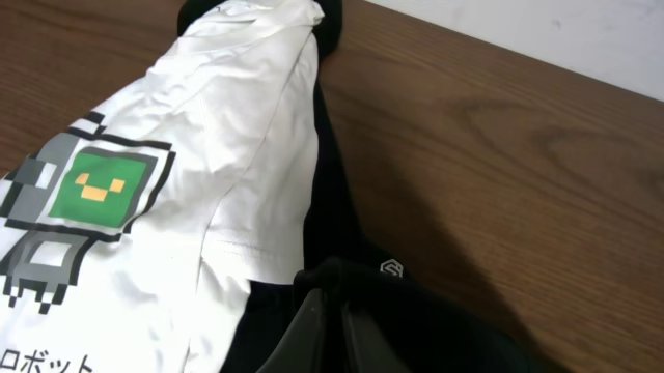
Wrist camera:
the surface at (248, 307) range from camera (centimeters) = 22.0
the surface at (186, 246)-the surface at (485, 298) closer to camera = surface at (186, 246)
the surface at (434, 73) vs the surface at (115, 102) closest = surface at (115, 102)
